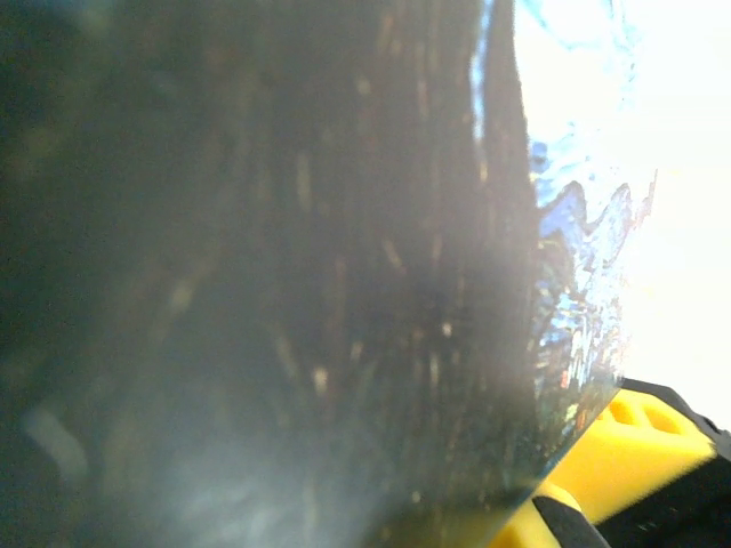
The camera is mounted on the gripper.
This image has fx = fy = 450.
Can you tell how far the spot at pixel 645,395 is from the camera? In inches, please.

5.1

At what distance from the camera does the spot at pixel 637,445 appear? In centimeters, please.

11.6

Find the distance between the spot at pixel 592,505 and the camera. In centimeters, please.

13.1

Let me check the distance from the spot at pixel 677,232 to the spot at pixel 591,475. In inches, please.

19.5

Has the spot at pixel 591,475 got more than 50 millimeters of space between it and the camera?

Yes

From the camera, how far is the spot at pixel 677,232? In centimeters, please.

50.5

